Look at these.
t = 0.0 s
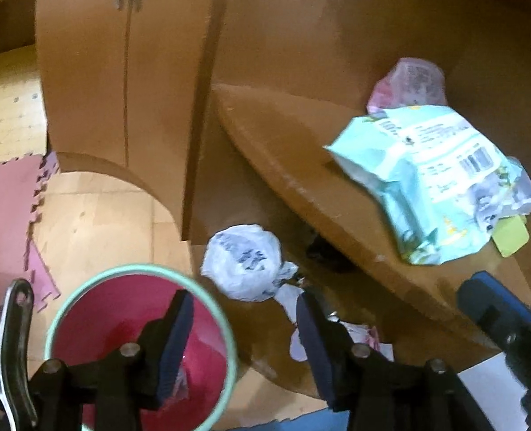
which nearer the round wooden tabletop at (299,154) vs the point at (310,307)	the point at (310,307)
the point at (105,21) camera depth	14.1 in
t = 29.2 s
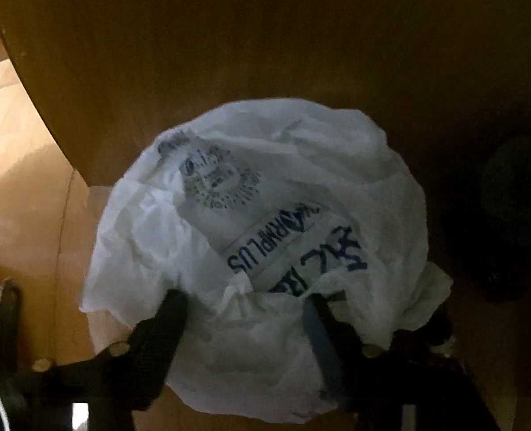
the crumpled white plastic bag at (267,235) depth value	4.5 in
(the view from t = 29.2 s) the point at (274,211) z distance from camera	4.7 in
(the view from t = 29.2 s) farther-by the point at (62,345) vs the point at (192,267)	2.6 in
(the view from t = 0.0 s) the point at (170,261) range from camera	23.9 in
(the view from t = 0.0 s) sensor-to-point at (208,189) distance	17.3 in
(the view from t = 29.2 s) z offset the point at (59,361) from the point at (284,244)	2.0 in
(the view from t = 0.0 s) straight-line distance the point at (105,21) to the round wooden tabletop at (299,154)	19.7 in
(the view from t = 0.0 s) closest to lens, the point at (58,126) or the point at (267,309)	the point at (267,309)
